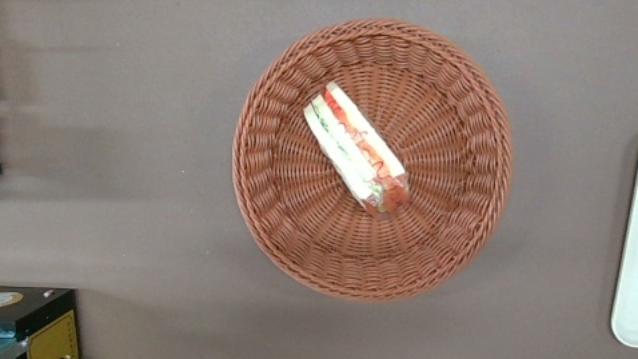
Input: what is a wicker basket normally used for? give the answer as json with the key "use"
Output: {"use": "holding or carrying things"}
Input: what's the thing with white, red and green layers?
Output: a wrapped sandwich
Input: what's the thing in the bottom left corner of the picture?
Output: it's a black and yellow box-like object, only partly in view.
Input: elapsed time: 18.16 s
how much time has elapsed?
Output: 18.16 s
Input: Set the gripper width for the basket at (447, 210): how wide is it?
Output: roughly 29.1 cm
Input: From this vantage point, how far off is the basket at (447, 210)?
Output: roughly 59.5 cm
